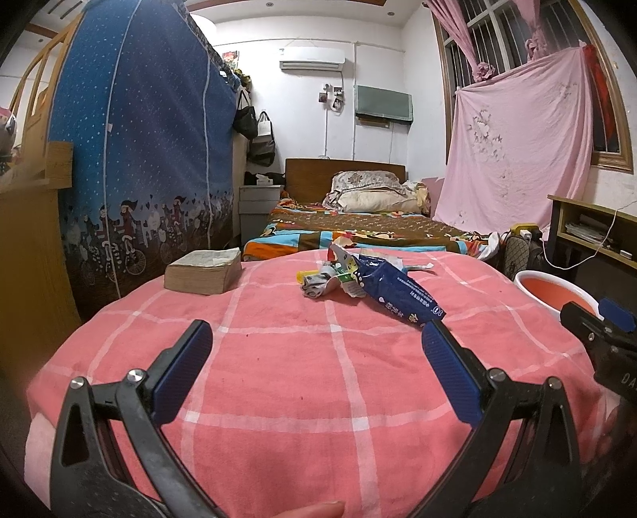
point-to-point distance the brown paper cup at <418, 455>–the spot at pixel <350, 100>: No brown paper cup in this image
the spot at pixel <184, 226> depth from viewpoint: 41.8 inches
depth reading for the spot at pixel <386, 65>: 93.9 inches
